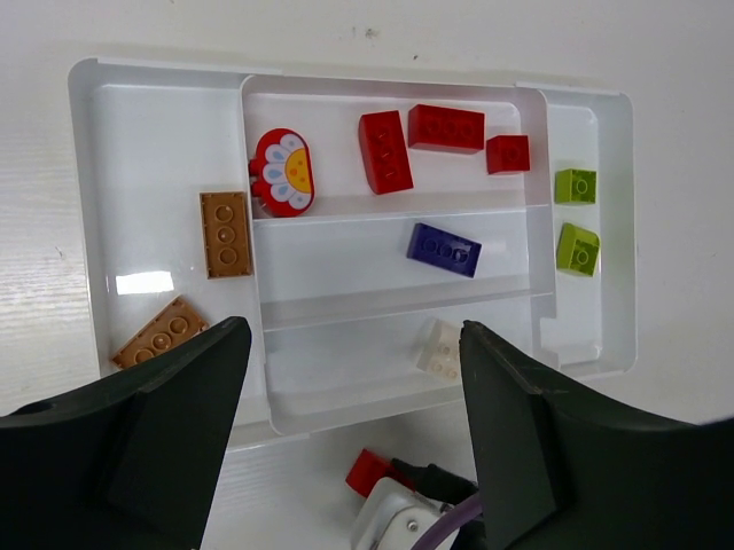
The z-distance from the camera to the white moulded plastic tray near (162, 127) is 12.9 in.
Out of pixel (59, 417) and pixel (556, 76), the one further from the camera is pixel (556, 76).
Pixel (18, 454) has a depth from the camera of 2.1 in.
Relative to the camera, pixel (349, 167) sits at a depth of 14.7 in.
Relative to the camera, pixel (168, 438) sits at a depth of 3.6 in.
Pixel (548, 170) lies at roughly 15.7 in from the camera.
